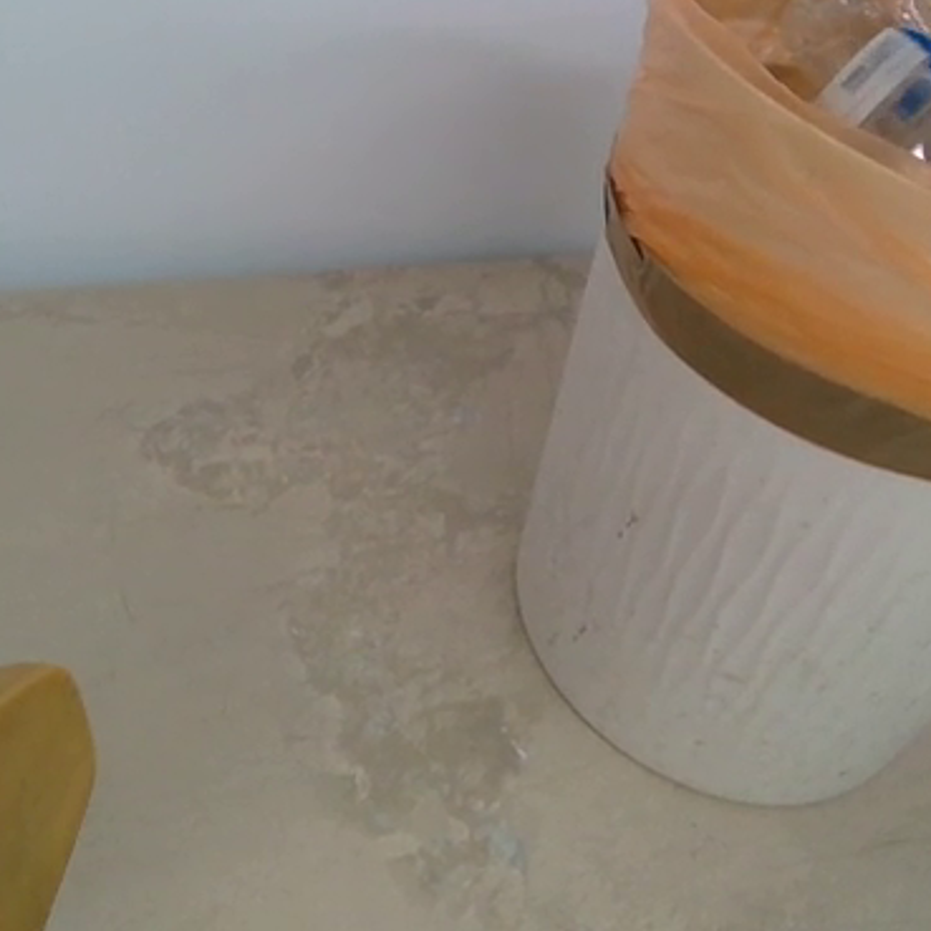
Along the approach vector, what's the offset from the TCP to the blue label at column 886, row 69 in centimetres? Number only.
27.6
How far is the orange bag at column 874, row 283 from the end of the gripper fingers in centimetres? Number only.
21.1
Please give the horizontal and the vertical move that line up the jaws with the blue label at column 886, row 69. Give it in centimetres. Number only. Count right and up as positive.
[11.0, 0.7]
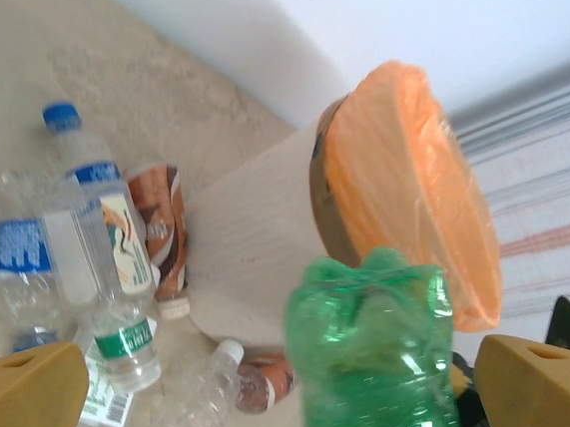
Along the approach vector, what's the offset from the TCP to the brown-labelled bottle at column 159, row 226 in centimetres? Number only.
28.1
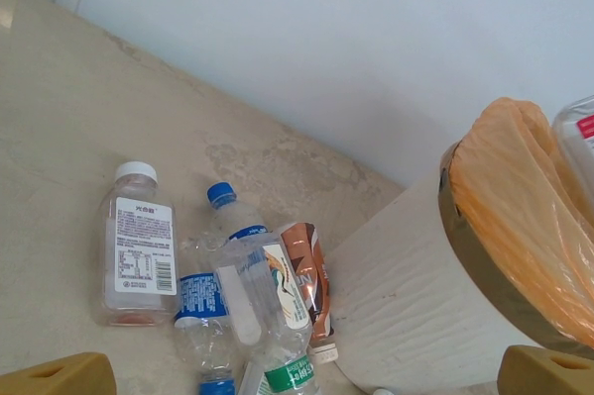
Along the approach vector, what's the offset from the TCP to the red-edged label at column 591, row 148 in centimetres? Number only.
24.3
